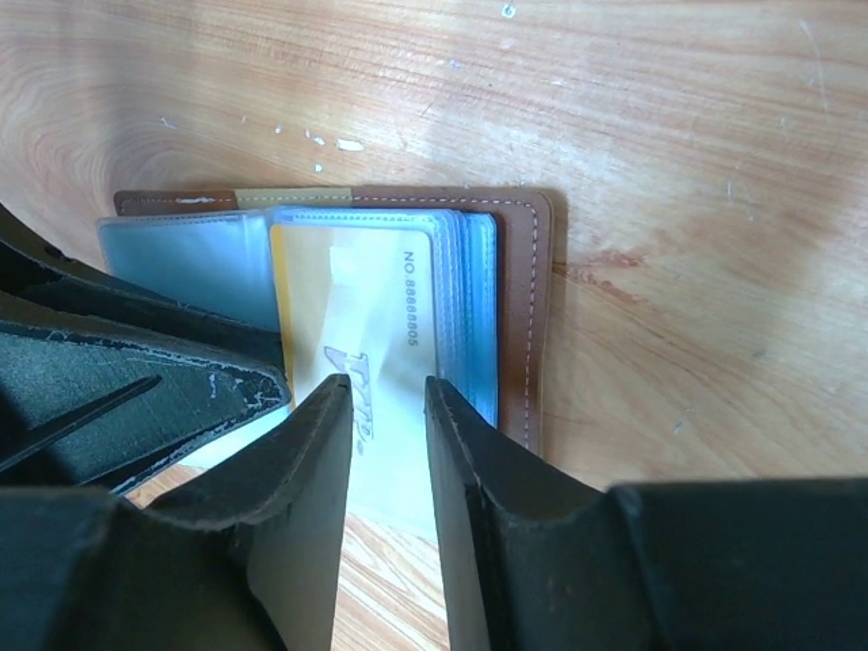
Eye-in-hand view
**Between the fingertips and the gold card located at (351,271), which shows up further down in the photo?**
the fingertips

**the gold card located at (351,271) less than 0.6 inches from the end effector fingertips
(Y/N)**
N

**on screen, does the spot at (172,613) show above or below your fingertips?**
below

